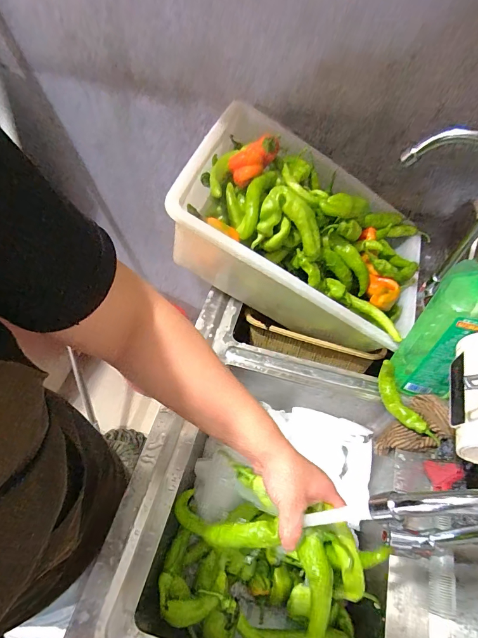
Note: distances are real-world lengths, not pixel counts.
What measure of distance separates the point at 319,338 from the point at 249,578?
0.435 metres

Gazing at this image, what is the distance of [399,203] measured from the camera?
888 millimetres

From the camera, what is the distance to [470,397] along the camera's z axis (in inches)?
15.26

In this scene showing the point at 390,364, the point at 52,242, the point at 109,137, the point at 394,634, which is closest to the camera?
the point at 52,242

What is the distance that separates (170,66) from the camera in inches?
33.72

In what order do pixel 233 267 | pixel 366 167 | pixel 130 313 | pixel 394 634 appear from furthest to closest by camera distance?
1. pixel 366 167
2. pixel 233 267
3. pixel 394 634
4. pixel 130 313

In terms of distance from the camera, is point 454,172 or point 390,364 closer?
point 390,364

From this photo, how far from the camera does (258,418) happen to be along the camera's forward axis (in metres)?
0.367

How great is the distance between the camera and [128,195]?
3.728ft

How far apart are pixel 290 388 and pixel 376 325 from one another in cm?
18.3

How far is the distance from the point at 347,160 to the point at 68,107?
2.336 ft

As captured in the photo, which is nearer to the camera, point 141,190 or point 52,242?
point 52,242

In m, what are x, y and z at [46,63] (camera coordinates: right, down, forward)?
(-0.449, -0.572, 0.955)

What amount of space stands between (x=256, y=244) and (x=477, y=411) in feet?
1.347

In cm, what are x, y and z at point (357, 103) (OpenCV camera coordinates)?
(21.9, -37.9, 74.3)

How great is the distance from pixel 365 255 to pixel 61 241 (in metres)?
0.529

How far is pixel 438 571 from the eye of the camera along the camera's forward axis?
0.406 metres

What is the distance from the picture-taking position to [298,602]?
0.453m

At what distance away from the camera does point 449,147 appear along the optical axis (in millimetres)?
729

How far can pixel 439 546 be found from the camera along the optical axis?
0.391 meters

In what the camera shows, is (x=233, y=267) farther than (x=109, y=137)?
No

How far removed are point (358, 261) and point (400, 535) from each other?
43.9 centimetres

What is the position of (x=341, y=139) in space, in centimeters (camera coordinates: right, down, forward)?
(21.3, -35.1, 81.9)
